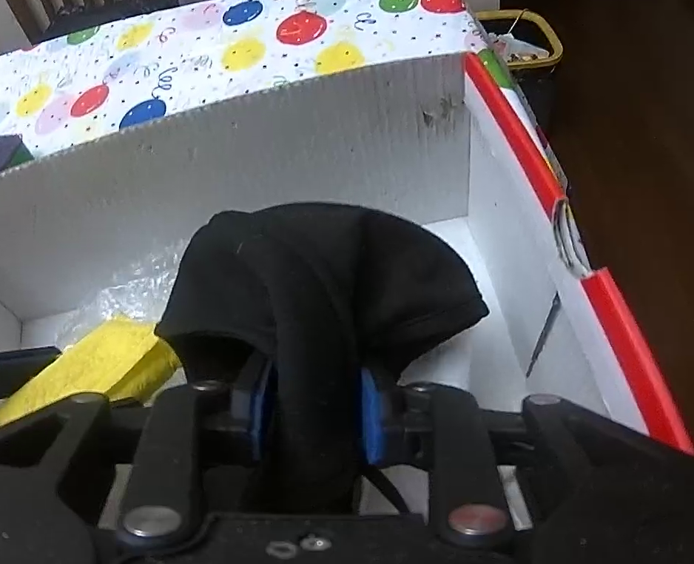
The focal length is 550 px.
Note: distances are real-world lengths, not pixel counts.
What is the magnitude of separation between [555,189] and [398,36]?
278 mm

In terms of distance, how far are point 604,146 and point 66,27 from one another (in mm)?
1286

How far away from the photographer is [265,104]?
0.688 feet

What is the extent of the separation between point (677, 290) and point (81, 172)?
1135 mm

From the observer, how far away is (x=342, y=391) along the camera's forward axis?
12.7 centimetres

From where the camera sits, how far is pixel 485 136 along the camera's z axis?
0.20m

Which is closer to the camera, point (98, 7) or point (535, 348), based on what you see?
point (535, 348)

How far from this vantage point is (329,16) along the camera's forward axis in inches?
16.43

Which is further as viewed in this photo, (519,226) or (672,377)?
(672,377)

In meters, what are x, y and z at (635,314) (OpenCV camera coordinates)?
(0.578, 0.076, 0.998)

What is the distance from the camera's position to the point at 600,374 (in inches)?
5.67

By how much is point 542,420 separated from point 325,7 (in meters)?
0.42

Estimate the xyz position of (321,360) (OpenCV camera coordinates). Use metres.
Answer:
(-0.006, 0.018, 0.126)

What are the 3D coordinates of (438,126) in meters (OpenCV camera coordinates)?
(0.040, -0.067, 0.233)

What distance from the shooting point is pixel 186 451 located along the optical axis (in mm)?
78

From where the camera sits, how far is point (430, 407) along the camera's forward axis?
0.338 ft

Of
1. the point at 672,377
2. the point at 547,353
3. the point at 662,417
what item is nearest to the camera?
the point at 662,417

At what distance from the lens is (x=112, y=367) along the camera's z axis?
0.620 feet

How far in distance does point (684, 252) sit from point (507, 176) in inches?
43.28

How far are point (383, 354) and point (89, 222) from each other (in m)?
0.16

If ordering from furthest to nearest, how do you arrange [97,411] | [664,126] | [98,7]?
[664,126], [98,7], [97,411]

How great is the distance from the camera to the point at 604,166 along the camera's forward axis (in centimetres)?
120.7

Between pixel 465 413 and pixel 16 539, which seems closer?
pixel 16 539
